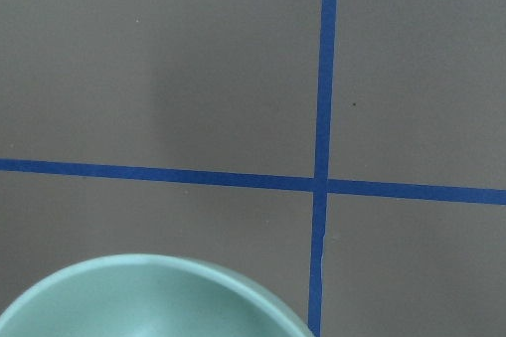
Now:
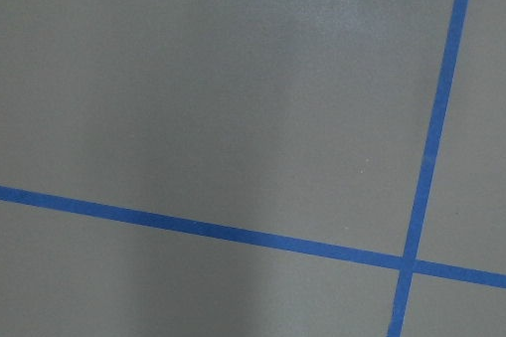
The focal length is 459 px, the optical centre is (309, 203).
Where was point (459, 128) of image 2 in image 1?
out of view
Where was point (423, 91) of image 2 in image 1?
out of view
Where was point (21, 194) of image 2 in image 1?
[496, 194]
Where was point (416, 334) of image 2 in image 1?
out of view
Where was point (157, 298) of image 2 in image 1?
out of view
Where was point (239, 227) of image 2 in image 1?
out of view
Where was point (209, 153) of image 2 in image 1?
out of view
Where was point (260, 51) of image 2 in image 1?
out of view
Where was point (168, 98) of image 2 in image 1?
out of view
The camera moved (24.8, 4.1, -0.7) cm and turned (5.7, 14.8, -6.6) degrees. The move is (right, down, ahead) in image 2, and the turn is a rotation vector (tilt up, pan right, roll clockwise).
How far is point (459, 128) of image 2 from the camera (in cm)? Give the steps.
In image 1: out of view, so can't triangulate
Estimated depth ≈ 33.2 cm
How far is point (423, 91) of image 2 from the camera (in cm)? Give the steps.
In image 1: out of view, so can't triangulate
Estimated depth ≈ 33.0 cm
